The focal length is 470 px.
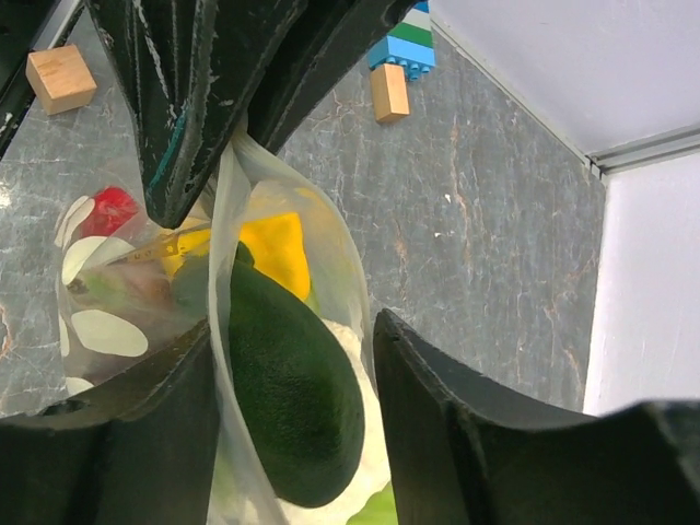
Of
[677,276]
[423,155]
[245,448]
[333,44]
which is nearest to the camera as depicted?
[333,44]

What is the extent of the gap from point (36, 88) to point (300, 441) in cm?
28.3

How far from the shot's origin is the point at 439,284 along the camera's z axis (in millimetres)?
509

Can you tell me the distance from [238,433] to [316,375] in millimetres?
30

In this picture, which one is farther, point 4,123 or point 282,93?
point 4,123

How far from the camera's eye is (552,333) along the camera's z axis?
62.8cm

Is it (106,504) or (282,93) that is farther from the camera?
(282,93)

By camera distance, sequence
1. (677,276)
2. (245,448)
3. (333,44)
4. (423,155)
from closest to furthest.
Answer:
(333,44)
(245,448)
(423,155)
(677,276)

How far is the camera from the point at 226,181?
0.107m

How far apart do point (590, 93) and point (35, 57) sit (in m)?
0.689

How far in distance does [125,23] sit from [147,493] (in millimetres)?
97

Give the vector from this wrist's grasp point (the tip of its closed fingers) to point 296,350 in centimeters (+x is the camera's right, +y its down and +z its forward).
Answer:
(-0.2, 1.1, 0.2)

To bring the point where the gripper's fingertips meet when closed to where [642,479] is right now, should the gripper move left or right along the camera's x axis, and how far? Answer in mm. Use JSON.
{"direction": "right", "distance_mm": 38}

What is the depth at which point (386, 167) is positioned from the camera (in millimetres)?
481

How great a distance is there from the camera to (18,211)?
0.281m

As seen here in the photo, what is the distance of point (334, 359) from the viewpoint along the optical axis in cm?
15.6

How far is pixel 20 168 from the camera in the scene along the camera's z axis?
0.932 feet

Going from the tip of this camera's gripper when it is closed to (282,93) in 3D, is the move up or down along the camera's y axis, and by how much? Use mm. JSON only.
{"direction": "up", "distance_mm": 52}

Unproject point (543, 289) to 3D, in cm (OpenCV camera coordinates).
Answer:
(24.4, 3.4, 62.5)

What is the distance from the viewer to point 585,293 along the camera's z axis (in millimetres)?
688

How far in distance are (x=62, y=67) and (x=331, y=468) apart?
0.288 meters

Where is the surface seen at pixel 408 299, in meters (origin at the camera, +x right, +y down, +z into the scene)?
(0.057, 0.037, 0.480)

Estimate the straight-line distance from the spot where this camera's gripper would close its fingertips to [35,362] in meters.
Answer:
0.229

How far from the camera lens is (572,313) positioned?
2.170ft

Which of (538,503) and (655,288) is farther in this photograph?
(655,288)

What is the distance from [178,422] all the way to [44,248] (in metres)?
0.265

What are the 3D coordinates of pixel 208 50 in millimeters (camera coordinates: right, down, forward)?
(-23, -34, 75)
